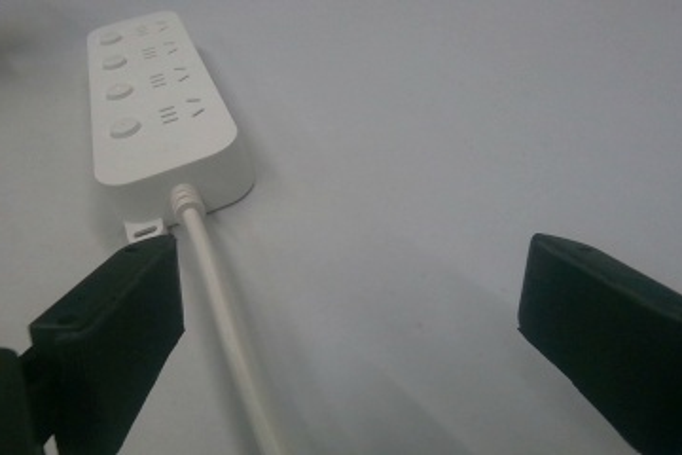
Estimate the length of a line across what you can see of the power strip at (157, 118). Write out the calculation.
Real size ≈ 6.8 cm
Edge pixels: (92, 147), (218, 92)
Size in pixels = √((218 − 92)² + (147 − 92)²) = 137 px
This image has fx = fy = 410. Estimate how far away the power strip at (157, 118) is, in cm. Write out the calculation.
Depth = focal length × real size ÷ size in pixels = 410 × 6.8 ÷ 137 = 20.4 cm
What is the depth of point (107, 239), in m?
0.199
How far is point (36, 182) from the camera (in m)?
0.237
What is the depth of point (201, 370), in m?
0.148
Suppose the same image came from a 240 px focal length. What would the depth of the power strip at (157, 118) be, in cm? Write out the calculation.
Depth = focal length × real size ÷ size in pixels = 240 × 6.8 ÷ 137 = 11.9 cm
